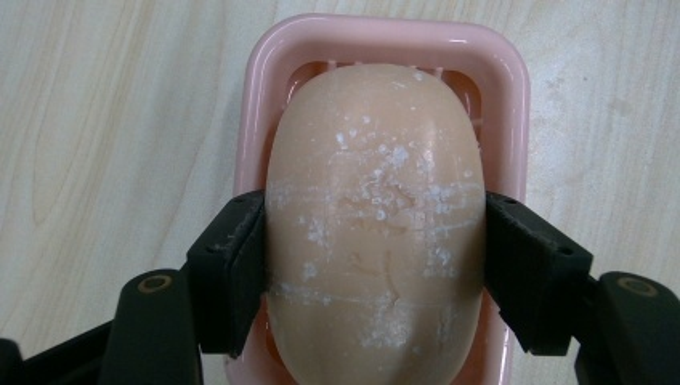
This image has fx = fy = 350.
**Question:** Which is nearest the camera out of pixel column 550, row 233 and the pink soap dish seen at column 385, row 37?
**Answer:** pixel column 550, row 233

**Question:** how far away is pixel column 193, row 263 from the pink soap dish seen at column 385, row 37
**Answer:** approx. 84 mm

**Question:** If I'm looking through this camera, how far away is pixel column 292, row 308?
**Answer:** approx. 77 mm

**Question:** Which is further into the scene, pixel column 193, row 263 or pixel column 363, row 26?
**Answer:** pixel column 363, row 26

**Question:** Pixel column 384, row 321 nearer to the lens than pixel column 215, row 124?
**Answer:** yes

